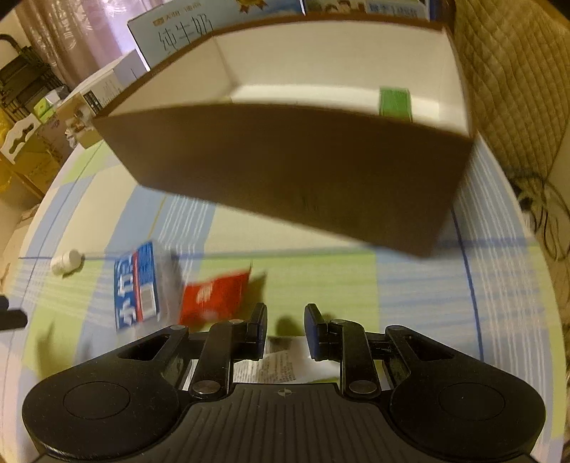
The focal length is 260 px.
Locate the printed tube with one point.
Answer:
(285, 363)

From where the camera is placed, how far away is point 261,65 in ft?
1.118

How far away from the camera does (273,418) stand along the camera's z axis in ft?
0.158

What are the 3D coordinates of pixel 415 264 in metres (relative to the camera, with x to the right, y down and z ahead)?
(0.100, 0.013, 0.184)

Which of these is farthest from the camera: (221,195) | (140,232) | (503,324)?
(140,232)

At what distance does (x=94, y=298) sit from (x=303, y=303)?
232mm

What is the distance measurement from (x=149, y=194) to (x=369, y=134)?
280 mm

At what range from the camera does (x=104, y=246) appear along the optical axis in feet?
0.904

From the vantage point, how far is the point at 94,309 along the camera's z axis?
0.232m

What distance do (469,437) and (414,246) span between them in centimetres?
15.6

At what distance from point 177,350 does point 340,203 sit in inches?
5.28

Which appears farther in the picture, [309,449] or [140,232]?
[140,232]

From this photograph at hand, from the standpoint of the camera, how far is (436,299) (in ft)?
0.548

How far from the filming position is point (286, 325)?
0.185 metres

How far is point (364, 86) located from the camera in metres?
0.309

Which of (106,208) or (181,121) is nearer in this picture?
(181,121)

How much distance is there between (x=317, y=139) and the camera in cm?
13.0

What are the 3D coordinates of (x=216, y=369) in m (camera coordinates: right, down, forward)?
(-0.019, 0.033, 0.066)
